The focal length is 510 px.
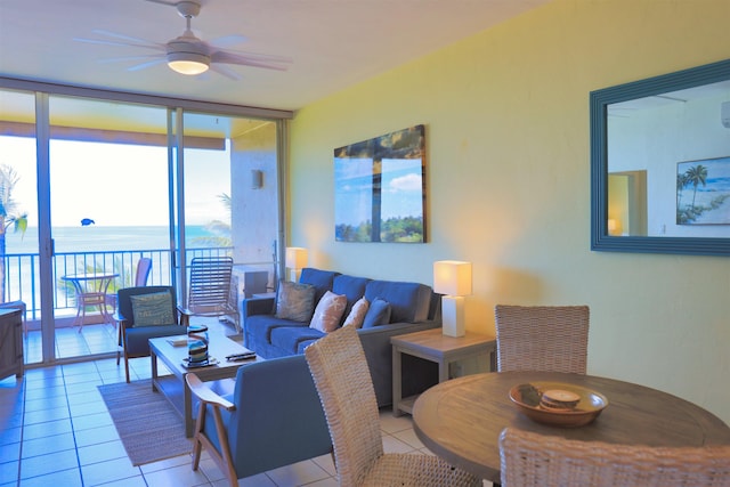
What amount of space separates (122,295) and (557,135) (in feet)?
13.1

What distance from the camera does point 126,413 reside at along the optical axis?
3701 mm

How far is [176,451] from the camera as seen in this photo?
10.1 feet

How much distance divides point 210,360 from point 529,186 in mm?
2420

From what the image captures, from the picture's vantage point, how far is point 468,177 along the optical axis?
151 inches

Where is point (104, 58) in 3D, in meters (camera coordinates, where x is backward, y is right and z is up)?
(-4.13, -2.11, 1.50)

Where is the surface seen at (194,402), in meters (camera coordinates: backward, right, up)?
(-3.77, -1.26, -1.18)

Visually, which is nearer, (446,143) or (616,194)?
(616,194)

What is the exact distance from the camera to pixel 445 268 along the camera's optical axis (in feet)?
11.8

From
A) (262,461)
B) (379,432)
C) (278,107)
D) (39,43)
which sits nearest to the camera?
(379,432)

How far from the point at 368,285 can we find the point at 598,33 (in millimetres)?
2575

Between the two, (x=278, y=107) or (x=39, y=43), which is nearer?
(x=39, y=43)

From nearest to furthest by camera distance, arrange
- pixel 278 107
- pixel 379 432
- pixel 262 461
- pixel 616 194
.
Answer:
1. pixel 379 432
2. pixel 262 461
3. pixel 616 194
4. pixel 278 107

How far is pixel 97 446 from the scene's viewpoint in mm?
3150

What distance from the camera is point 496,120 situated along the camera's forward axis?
3.59m

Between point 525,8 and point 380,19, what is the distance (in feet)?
3.08

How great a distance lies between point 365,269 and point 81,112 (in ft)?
10.9

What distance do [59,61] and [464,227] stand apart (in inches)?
141

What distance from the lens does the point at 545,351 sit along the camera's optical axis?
7.55ft

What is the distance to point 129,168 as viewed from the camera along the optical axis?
5.51 m

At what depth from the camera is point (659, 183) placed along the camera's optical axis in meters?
2.64

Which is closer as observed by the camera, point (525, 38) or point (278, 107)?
point (525, 38)

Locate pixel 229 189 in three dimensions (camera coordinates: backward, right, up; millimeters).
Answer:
(-6059, -1609, 638)
